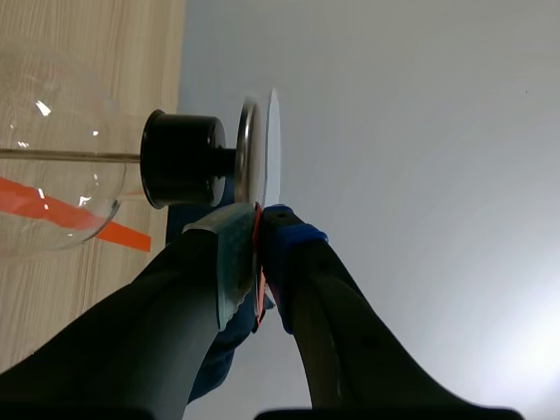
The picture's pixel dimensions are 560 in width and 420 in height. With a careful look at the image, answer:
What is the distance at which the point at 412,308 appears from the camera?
4.236 feet

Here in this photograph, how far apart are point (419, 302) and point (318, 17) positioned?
3.045 ft

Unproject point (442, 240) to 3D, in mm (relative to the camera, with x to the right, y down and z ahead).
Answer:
(477, 89, 1121)

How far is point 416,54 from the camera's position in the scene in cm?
85.5

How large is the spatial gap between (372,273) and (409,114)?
513mm

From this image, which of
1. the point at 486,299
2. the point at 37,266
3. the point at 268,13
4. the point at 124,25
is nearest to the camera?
the point at 37,266

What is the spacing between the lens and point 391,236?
112.3 cm

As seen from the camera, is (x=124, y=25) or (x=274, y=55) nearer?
(x=124, y=25)

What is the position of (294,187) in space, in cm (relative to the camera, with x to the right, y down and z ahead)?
(3.9, -6.0, 104.4)

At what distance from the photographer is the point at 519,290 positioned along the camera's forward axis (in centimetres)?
122.1

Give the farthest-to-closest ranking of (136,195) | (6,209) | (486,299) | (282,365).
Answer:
1. (282,365)
2. (486,299)
3. (6,209)
4. (136,195)

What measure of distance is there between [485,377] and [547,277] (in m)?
0.559

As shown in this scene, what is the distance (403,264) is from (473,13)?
0.698 metres

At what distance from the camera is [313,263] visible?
92 millimetres

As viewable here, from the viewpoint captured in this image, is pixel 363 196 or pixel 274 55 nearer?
pixel 274 55

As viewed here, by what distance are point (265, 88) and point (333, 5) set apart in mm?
227

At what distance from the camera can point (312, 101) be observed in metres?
0.915

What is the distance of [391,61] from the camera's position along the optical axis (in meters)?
0.864

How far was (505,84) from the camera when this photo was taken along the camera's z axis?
0.880 meters

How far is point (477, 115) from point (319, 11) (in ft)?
1.485

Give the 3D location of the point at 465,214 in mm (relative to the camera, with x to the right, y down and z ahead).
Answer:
(521, 12, 1068)

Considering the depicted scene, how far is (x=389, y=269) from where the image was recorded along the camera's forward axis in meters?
1.196

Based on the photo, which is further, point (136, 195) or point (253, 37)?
point (253, 37)
